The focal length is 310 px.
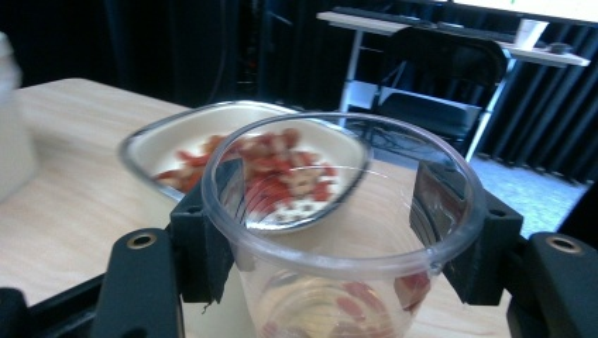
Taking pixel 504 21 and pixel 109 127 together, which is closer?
pixel 109 127

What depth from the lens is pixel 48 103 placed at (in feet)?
1.69

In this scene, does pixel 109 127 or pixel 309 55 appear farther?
pixel 309 55

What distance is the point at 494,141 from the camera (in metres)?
2.02

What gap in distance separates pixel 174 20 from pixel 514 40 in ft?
4.82

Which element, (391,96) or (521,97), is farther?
(521,97)

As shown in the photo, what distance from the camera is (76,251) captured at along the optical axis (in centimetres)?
26.7

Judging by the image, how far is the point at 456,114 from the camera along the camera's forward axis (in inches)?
55.95

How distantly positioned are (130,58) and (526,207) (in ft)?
7.03

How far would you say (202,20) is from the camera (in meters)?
1.37

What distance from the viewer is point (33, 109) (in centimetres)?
48.8

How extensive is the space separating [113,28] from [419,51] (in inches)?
49.88

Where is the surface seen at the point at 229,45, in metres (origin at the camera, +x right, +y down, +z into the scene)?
(-0.330, -0.587, 1.459)

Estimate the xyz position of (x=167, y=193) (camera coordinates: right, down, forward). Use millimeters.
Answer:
(-68, 13, 158)

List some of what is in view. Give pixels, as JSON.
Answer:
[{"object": "clear plastic cup", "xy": [339, 233]}]

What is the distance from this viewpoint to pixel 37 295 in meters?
0.23

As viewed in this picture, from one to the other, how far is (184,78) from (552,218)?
2.00 meters

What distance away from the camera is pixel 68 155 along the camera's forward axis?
39.2cm
